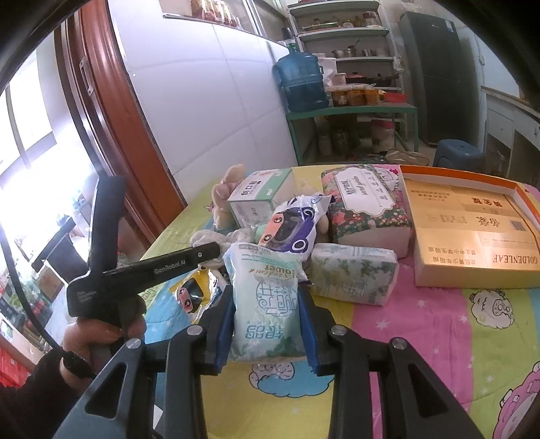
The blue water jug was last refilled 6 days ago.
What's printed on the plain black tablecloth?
It's colourful, with cartoon animals.

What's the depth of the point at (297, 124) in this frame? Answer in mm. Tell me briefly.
Roughly 1326 mm.

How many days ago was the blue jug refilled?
The blue water jug was last refilled 6 days ago.

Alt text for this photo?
A black gripper reaches over a cartoon-print tablecloth holding packets, boxes and a soft toy.

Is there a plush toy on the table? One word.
Yes

